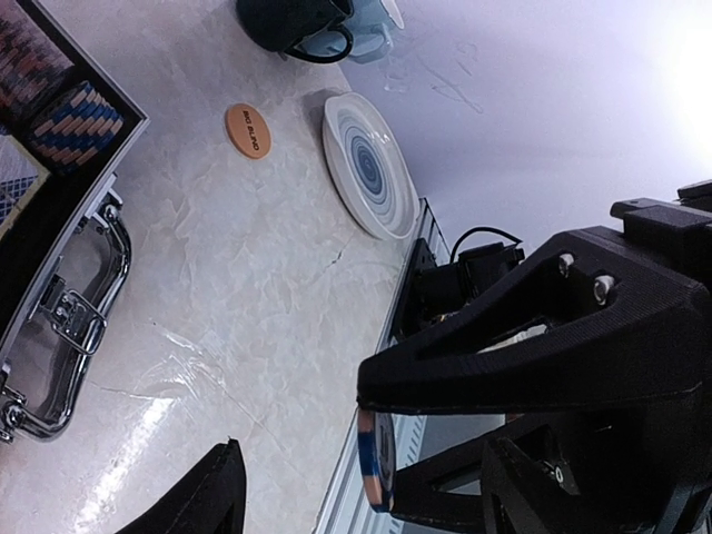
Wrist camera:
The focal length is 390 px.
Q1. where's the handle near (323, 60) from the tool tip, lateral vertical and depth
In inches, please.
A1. left by 1, up by 5, forward by 14

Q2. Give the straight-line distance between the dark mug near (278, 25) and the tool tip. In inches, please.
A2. 14

